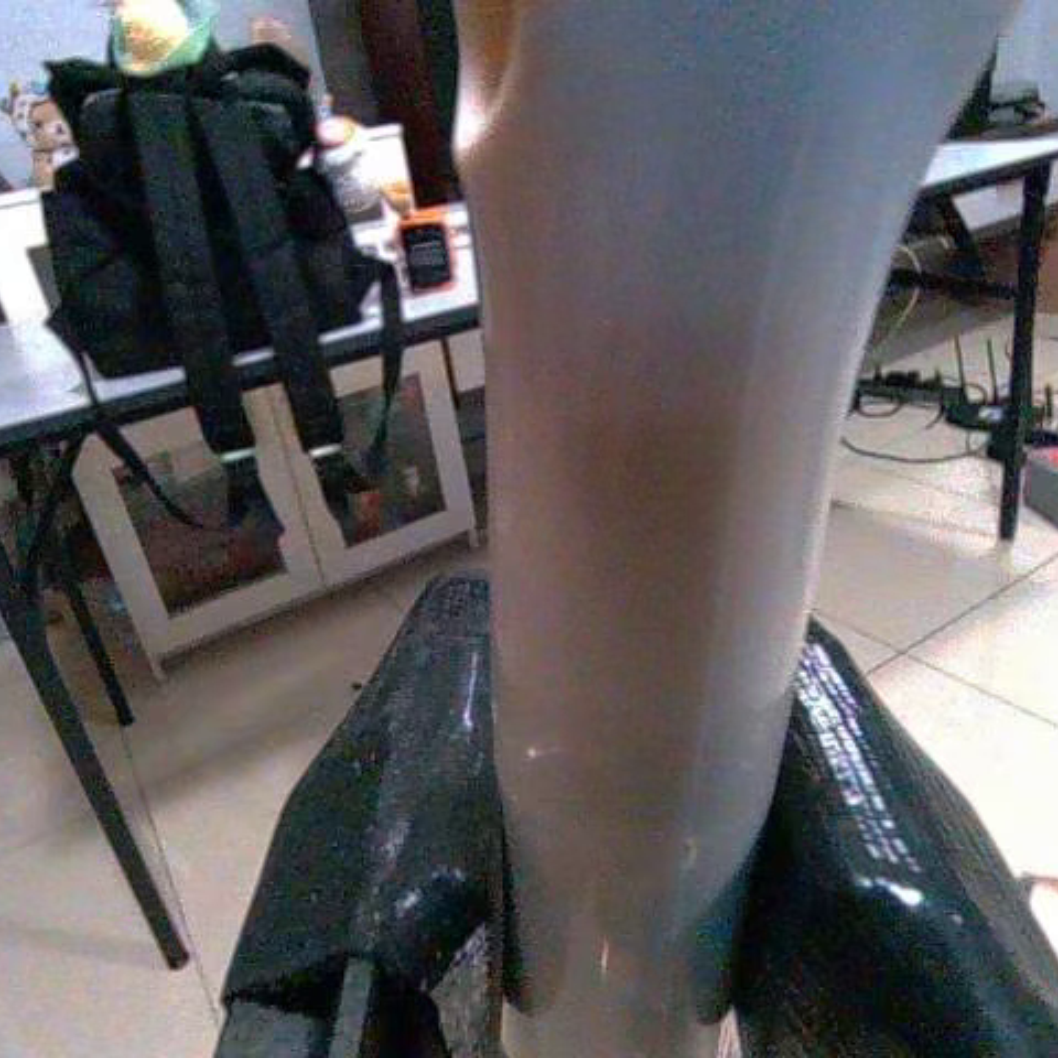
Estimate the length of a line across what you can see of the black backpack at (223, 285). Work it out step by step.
Real size ≈ 33.7 cm
Edge pixels: (214, 49), (231, 476)
Size in pixels = sqrt((231 - 214)^2 + (476 - 49)^2) = 427 px
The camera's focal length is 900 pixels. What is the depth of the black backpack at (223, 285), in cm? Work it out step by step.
Distance from the camera = focal length * real size / size in pixels = 900 * 33.7 / 427 = 71.0 cm
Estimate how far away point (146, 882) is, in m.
0.953
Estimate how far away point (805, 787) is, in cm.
6.2
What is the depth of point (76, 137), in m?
0.723
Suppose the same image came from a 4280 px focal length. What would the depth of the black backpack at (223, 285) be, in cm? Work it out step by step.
Distance from the camera = focal length * real size / size in pixels = 4280 * 33.7 / 427 = 337.8 cm
